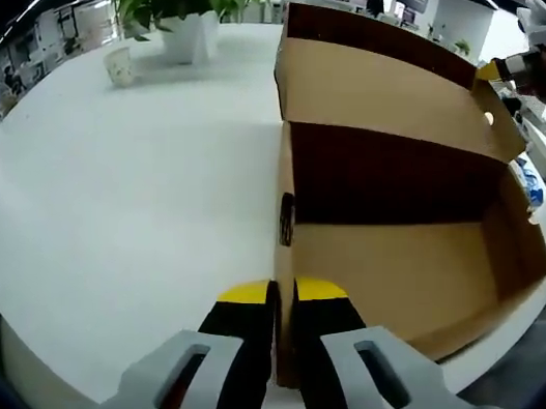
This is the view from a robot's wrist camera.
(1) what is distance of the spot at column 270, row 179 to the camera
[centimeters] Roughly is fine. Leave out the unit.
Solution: 23
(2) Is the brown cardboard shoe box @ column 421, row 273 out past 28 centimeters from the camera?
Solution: nope
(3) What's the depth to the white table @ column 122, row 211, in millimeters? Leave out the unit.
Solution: 193
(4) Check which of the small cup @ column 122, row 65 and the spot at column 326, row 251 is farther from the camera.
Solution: small cup @ column 122, row 65
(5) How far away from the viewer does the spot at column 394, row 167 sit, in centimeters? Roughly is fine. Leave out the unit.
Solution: 16
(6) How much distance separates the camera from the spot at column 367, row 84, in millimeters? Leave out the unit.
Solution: 156
